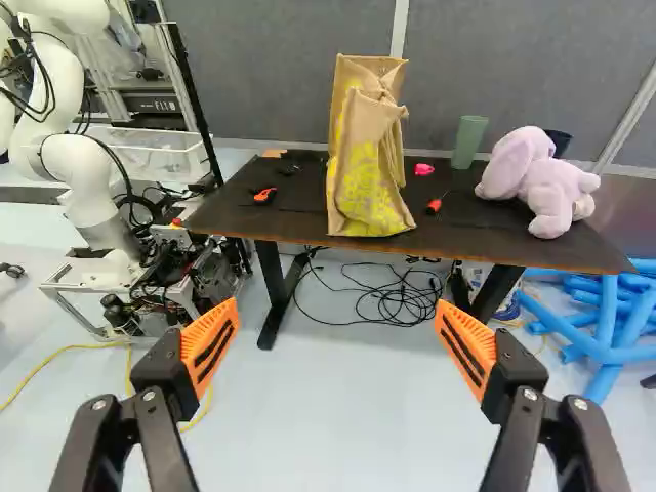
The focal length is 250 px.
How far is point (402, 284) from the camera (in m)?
1.29
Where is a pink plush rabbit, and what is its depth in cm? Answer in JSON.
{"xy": [523, 169], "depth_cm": 60.6}
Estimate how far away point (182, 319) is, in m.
0.92
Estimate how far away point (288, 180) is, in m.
0.83
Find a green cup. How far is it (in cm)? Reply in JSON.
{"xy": [473, 127], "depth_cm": 85.8}
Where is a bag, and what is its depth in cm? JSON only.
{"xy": [365, 178], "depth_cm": 46.7}
